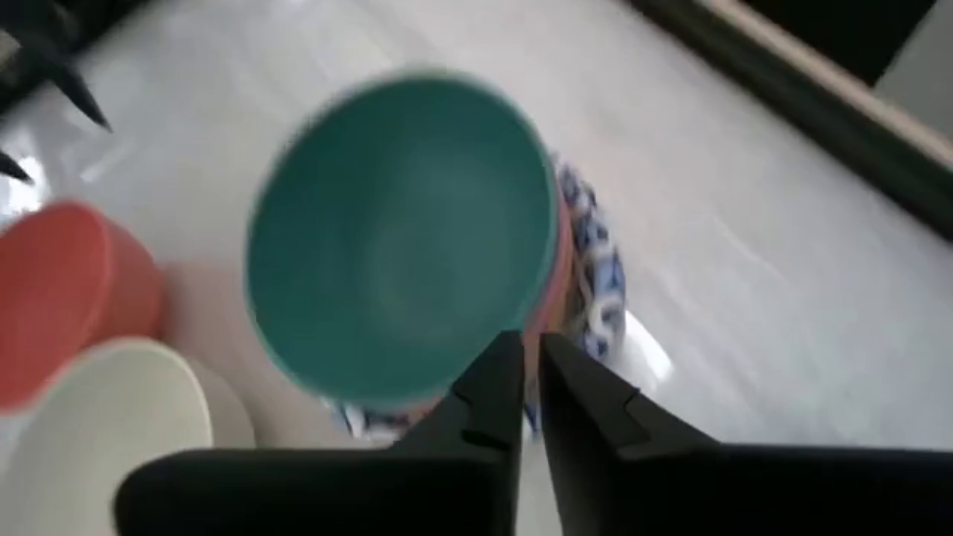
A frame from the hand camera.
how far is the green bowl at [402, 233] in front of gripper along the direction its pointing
Looks like 14.4 centimeters.
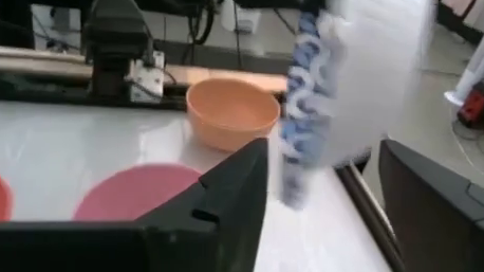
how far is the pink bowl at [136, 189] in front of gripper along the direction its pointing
Looks like 23.2 centimeters.
